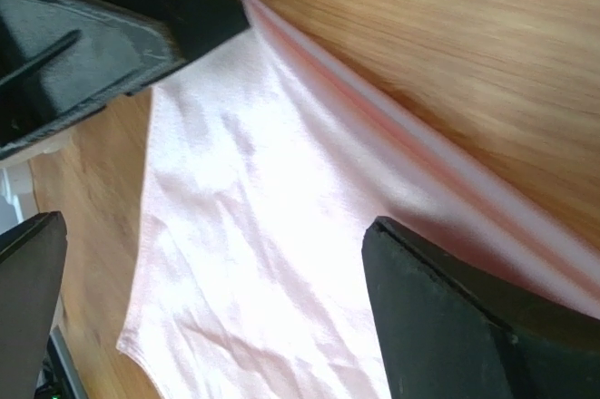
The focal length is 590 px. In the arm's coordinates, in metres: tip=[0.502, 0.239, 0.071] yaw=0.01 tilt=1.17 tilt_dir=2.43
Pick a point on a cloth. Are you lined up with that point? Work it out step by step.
Cloth: at (288, 158)
Where the gripper would land, going straight down: (354, 194)
Gap right in the picture ≈ -0.034 m
Gap up in the picture ≈ 0.004 m
Picture right, in the arm's axes = (cos(yaw), sin(yaw)) = (cos(0.01), sin(0.01)) = (1.000, 0.010)
Picture up, in the arm's axes = (-sin(yaw), cos(yaw)) = (-0.010, 1.000)
Move = gap right · picture right + gap up · picture up = -0.034 · (1.000, 0.010) + 0.004 · (-0.010, 1.000) = (-0.034, 0.004) m
Target = tip + move = (0.502, 0.239) + (-0.034, 0.004) = (0.468, 0.243) m
Distance to move = √((-0.034)² + 0.004²) = 0.034 m
Lined up (within 0.02 m)? 0.034 ≥ 0.02, so no
